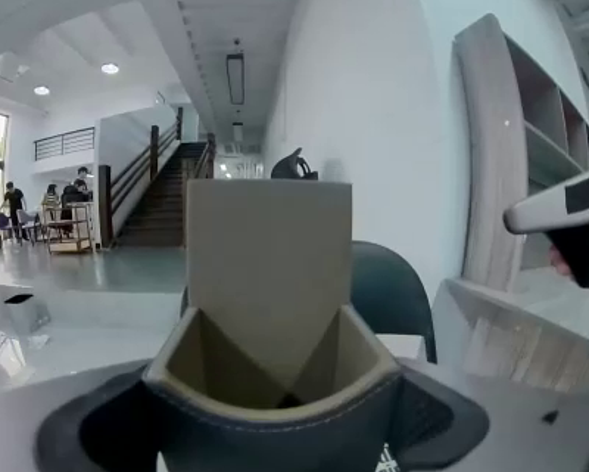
How far from the camera would you say the spot at pixel (92, 96) is?
[A] 227.1 centimeters [B] 528.3 centimeters [C] 346.4 centimeters
Answer: [C] 346.4 centimeters
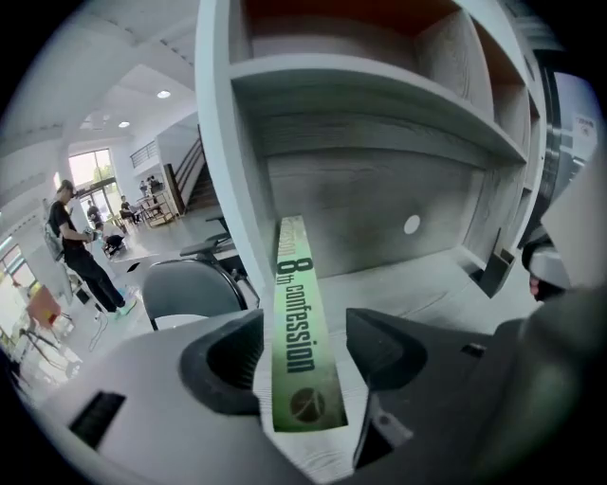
How far from the camera would you say the spot at pixel (305, 183) is?
[A] 20.1 centimeters [B] 9.2 centimeters [C] 44.1 centimeters [D] 4.2 centimeters
Answer: [A] 20.1 centimeters
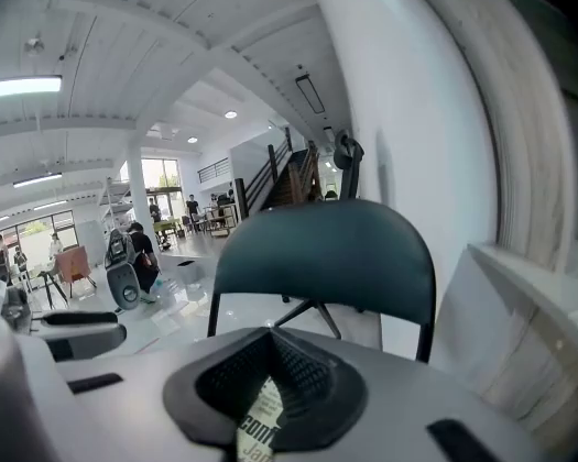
How far from the camera would you say the spot at pixel (422, 281) is?
[A] 43.5 centimeters [B] 94.4 centimeters [C] 20.1 centimeters
Answer: [C] 20.1 centimeters
